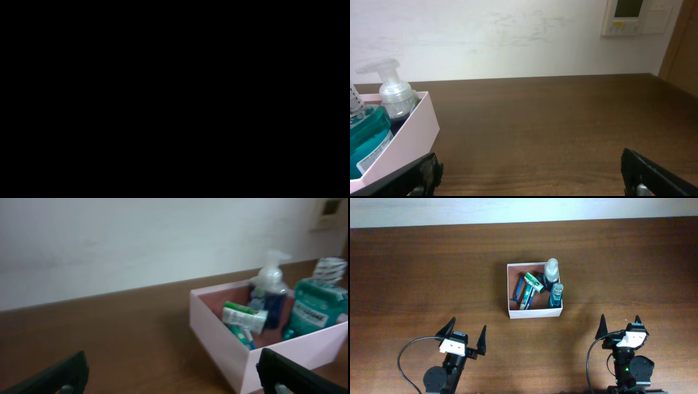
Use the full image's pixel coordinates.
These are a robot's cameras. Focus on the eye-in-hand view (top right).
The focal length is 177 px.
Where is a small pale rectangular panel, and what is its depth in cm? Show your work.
Location: (630, 15)
Endpoints: (604, 18), (646, 18)
Size in the image = 646 - 604 = 42 px
True size ≈ 14.0 cm
Distance = focal length × true size / size in the image = 177 × 14.0 / 42 = 59.0 cm
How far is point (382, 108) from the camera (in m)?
0.220
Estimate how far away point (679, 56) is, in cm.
59.5
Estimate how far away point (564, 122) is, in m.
0.402
